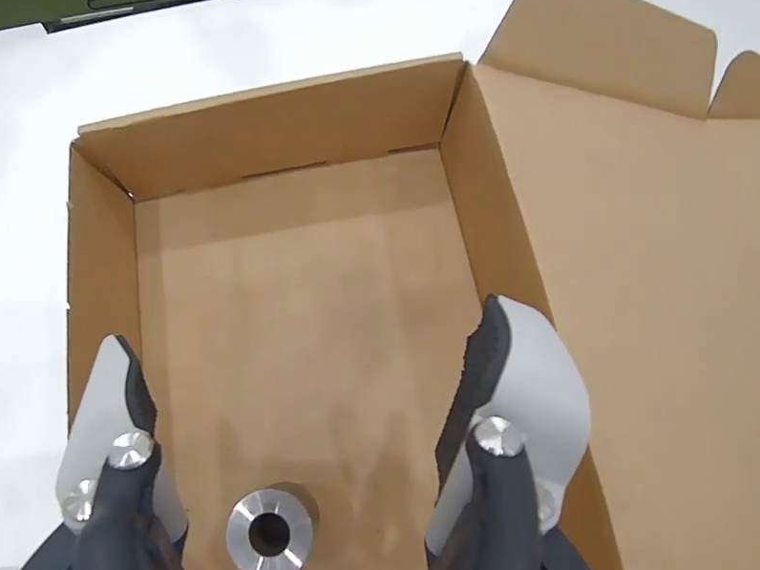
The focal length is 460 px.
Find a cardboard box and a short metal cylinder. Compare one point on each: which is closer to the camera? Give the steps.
Cardboard box: pixel (295, 253), depth: about 27.8 cm
Short metal cylinder: pixel (269, 530), depth: about 20.0 cm
Comparison: 20.0 < 27.8
Answer: short metal cylinder
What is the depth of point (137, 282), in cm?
27.9
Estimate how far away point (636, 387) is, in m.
0.191
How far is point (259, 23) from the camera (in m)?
0.332
